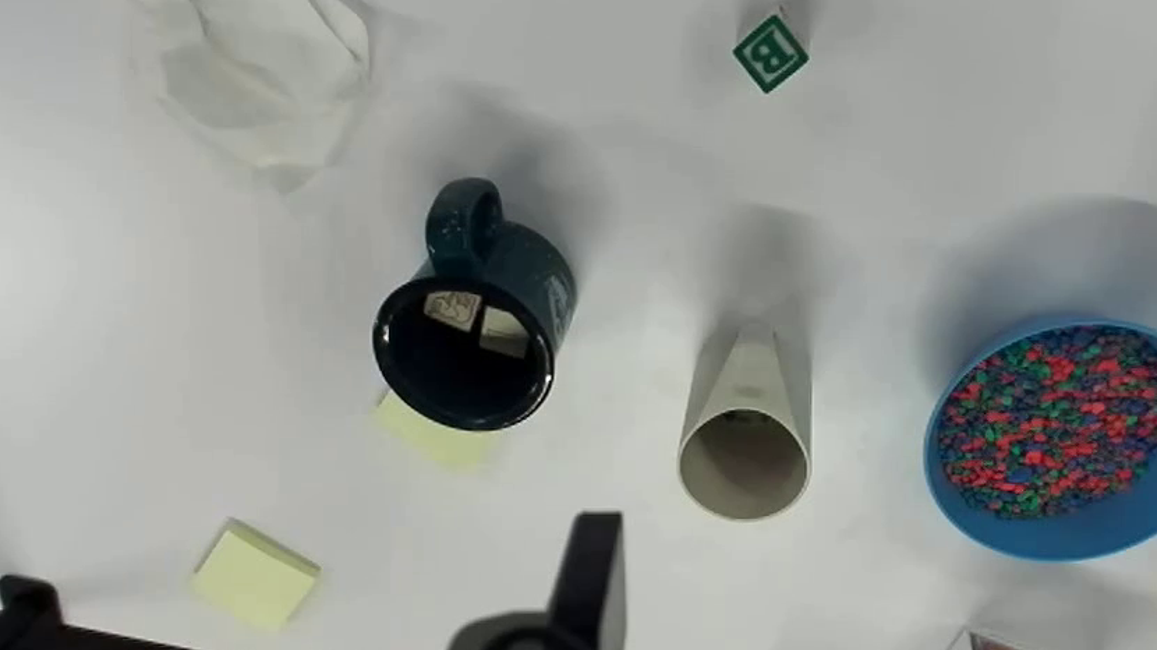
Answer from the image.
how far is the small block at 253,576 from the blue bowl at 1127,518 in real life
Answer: 65.7 centimeters.
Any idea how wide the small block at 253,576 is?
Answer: 8.2 centimeters.
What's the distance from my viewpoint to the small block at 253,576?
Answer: 82.1 centimeters.
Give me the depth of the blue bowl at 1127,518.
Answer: 64.6 centimeters.
